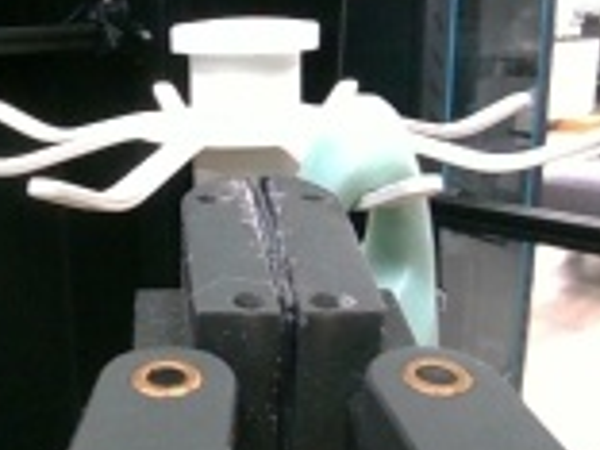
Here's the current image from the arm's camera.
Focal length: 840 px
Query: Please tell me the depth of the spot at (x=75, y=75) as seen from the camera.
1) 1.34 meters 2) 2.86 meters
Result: 1
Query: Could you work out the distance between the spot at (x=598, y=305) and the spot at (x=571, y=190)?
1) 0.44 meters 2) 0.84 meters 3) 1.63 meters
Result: 1
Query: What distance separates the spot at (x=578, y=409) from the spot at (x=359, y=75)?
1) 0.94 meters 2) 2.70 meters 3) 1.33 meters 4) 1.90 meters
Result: 3
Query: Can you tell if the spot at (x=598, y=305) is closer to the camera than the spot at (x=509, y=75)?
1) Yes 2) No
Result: 2
